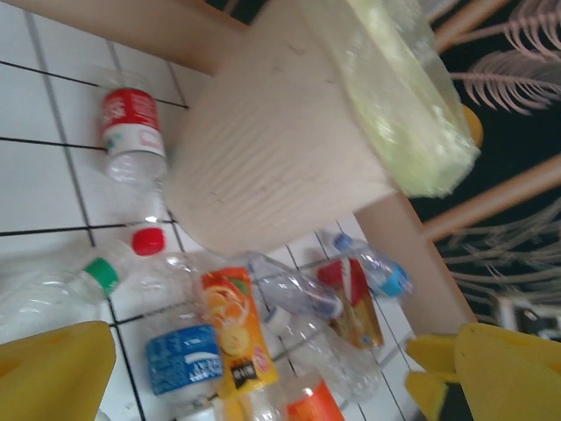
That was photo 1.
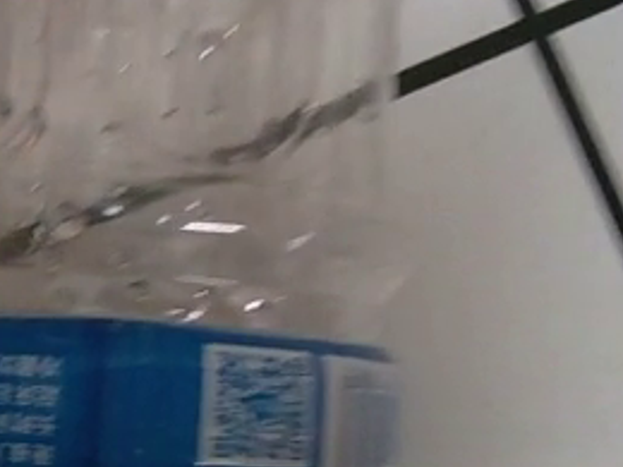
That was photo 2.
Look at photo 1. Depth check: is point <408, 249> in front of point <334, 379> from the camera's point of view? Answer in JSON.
{"estimate": false}
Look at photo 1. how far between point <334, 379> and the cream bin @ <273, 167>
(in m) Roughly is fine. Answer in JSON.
{"estimate_m": 0.33}
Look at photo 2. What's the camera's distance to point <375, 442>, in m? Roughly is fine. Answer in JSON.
{"estimate_m": 0.10}
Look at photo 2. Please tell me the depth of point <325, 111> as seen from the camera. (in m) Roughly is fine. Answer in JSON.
{"estimate_m": 0.16}
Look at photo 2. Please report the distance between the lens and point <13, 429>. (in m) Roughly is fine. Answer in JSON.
{"estimate_m": 0.08}
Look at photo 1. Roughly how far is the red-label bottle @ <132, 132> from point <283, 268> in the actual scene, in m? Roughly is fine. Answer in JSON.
{"estimate_m": 0.28}
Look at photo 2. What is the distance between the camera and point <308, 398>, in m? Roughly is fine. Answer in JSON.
{"estimate_m": 0.09}
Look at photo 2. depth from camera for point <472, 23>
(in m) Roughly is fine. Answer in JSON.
{"estimate_m": 0.16}
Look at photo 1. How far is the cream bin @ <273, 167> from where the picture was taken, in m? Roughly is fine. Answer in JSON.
{"estimate_m": 0.34}
